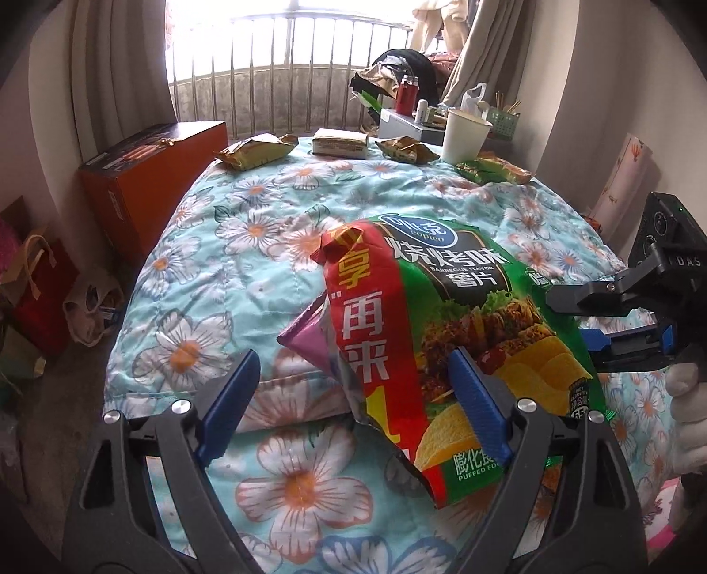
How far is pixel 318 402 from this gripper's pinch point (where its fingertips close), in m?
0.034

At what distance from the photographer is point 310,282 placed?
181 mm

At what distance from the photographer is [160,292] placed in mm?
159

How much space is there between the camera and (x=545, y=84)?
0.810 meters

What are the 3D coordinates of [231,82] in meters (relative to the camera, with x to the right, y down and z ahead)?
(-0.930, -1.486, 1.470)

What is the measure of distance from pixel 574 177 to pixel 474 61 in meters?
0.907

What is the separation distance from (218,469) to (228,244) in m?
0.165

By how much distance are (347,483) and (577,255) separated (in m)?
0.325

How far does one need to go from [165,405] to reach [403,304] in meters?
0.138

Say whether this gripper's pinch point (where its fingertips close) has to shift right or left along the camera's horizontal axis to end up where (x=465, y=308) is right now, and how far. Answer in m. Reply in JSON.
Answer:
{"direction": "right", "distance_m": 0.047}

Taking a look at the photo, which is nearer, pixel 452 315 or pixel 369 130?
pixel 452 315

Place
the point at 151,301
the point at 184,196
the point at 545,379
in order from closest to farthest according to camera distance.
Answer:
the point at 545,379, the point at 151,301, the point at 184,196

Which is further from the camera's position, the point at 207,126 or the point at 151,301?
the point at 207,126

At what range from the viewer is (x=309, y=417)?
12.7 cm

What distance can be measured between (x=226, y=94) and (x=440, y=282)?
2.243 metres

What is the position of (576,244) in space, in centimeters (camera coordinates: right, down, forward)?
(27.6, -4.6, 25.7)

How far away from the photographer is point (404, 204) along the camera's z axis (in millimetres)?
263

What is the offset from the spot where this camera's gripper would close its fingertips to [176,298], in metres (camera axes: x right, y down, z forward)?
(-0.123, -0.023, 0.027)

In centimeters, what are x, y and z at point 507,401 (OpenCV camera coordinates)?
(4.8, 3.8, 7.1)

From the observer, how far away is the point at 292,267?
0.625 feet

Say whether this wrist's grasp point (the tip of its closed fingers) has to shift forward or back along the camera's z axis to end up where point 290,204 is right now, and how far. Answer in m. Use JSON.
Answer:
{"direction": "forward", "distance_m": 0.117}

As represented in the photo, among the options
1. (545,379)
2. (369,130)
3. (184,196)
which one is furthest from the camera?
(369,130)

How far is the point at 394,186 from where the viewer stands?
0.923 ft

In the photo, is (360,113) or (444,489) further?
(360,113)

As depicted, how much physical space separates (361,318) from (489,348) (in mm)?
59

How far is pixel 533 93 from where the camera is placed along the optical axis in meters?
0.905

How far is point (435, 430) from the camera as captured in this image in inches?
3.45
